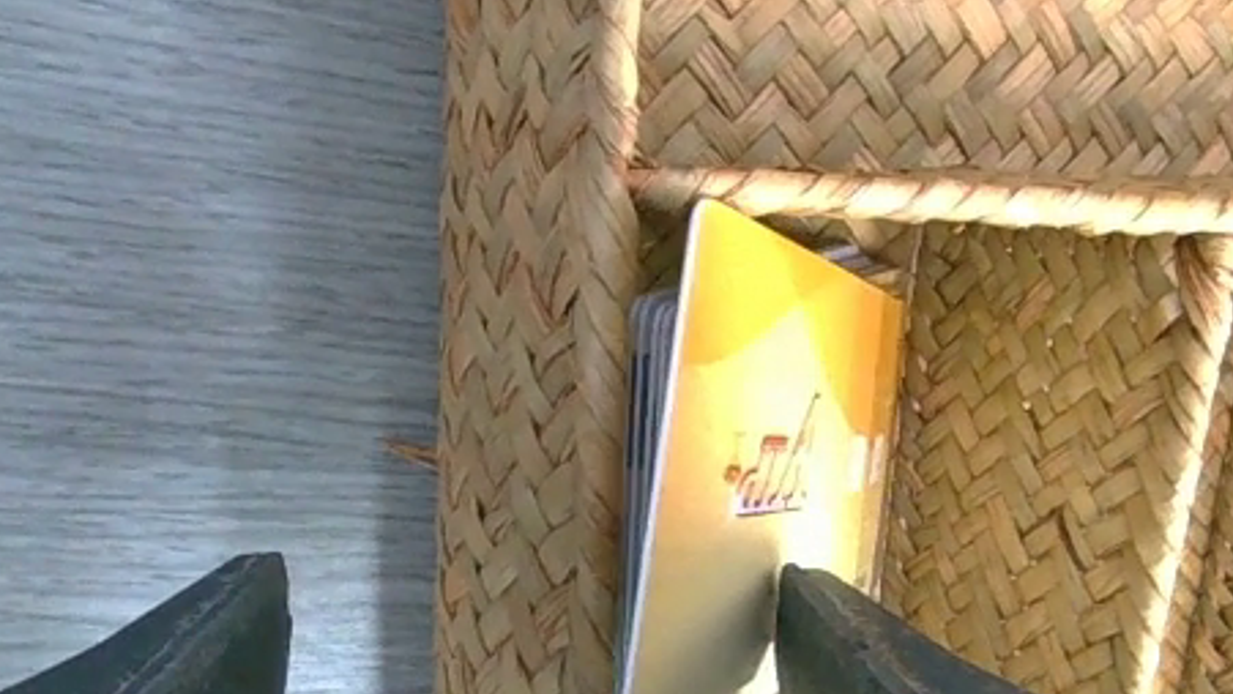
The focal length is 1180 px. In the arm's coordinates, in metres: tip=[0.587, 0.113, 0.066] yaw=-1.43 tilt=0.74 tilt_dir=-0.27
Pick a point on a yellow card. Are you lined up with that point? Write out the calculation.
Yellow card: pixel (761, 482)
Where the gripper would land, going straight down: (521, 574)
Error right in the image ≈ 0.024 m
Error up in the image ≈ 0.014 m
Image right, in the arm's axes = (cos(yaw), sin(yaw)) = (cos(-1.43), sin(-1.43)) = (0.140, -0.990)
Image up, in the arm's axes = (-sin(yaw), cos(yaw)) = (0.990, 0.140)
Move = error right × image right + error up × image up = 0.024 × (0.140, -0.990) + 0.014 × (0.990, 0.140) = (0.017, -0.022) m
Goal = tip + move = (0.587, 0.113) + (0.017, -0.022) = (0.604, 0.091) m
Distance to move = √(0.017² + (-0.022)²) = 0.028 m
Lined up (within 0.02 m)? 0.028 ≥ 0.02, so no
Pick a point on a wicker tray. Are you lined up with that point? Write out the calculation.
Wicker tray: pixel (1209, 50)
Where the gripper would land, going straight down: (521, 574)
Error right in the image ≈ 0.122 m
Error up in the image ≈ 0.070 m
Image right, in the arm's axes = (cos(yaw), sin(yaw)) = (cos(-1.43), sin(-1.43)) = (0.140, -0.990)
Image up, in the arm's axes = (-sin(yaw), cos(yaw)) = (0.990, 0.140)
Move = error right × image right + error up × image up = 0.122 × (0.140, -0.990) + 0.070 × (0.990, 0.140) = (0.086, -0.111) m
Goal = tip + move = (0.587, 0.113) + (0.086, -0.111) = (0.673, 0.002) m
Distance to move = √(0.086² + (-0.111)²) = 0.140 m
Lined up (within 0.02 m)? 0.140 ≥ 0.02, so no
